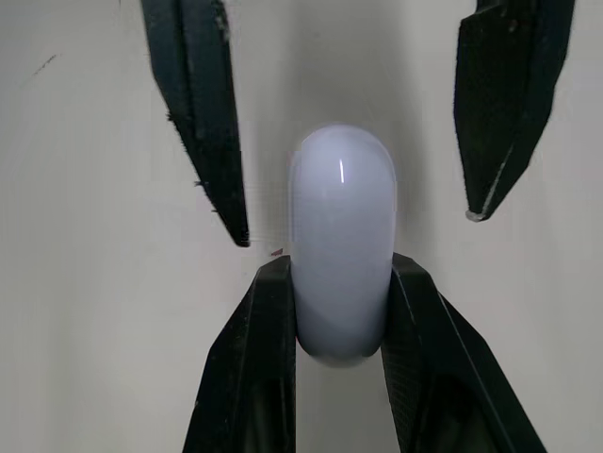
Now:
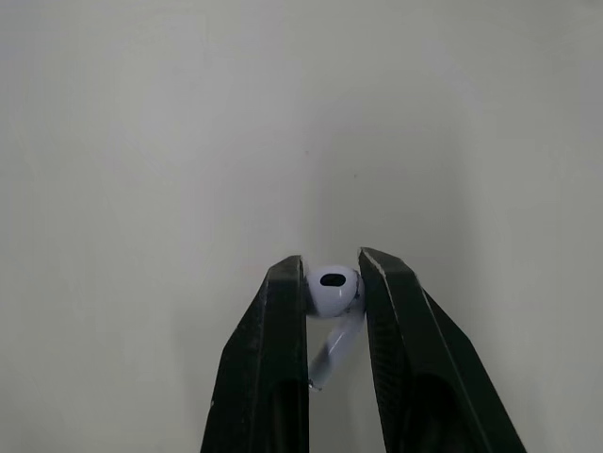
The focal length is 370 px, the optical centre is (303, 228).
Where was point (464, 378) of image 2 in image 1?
on the gripper
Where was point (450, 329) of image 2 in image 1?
on the gripper
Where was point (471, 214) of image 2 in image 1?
out of view
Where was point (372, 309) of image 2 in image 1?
on the gripper
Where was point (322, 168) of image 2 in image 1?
out of view
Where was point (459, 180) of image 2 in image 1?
out of view
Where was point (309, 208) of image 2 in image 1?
out of view
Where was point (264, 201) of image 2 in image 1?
out of view
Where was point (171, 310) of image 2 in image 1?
out of view
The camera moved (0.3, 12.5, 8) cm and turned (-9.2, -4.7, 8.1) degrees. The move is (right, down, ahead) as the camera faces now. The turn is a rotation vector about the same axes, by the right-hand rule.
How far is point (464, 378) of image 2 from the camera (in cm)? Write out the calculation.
Same point in image 1: it moves with the camera, so can't triangulate
Estimated depth ≈ 5.9 cm
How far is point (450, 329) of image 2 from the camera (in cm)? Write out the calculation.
Same point in image 1: it moves with the camera, so can't triangulate
Estimated depth ≈ 6.7 cm
